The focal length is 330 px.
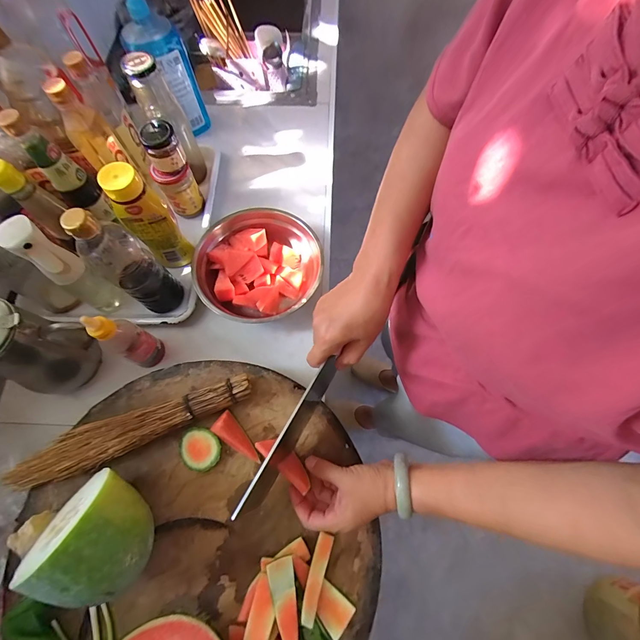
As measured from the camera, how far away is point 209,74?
84.8 cm

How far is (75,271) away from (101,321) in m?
0.12

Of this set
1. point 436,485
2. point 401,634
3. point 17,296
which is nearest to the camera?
point 436,485

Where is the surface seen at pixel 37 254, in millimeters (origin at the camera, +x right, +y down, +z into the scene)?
(-388, -90, 447)

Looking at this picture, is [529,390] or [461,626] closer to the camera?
[529,390]

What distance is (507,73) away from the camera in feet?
0.74

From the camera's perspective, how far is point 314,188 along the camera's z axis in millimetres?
721

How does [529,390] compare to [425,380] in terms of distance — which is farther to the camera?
[425,380]

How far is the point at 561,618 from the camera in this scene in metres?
1.09

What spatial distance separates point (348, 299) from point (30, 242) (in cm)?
43.4

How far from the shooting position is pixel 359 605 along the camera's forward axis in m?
0.39

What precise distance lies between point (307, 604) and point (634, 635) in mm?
1098

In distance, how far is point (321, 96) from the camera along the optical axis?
0.79 meters

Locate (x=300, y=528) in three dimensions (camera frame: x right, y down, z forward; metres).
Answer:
(-0.026, 0.274, 0.428)

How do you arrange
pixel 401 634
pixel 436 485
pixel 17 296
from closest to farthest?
pixel 436 485
pixel 17 296
pixel 401 634

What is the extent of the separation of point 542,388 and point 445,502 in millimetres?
189

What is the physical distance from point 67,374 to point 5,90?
0.46 meters

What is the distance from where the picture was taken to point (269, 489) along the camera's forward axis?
1.451 ft

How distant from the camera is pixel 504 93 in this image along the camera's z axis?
0.23m

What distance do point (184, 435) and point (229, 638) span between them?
0.24 metres

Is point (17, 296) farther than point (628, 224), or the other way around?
point (17, 296)

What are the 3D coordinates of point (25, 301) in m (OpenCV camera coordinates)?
(-0.523, -0.032, 0.578)

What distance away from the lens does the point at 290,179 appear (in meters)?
0.73
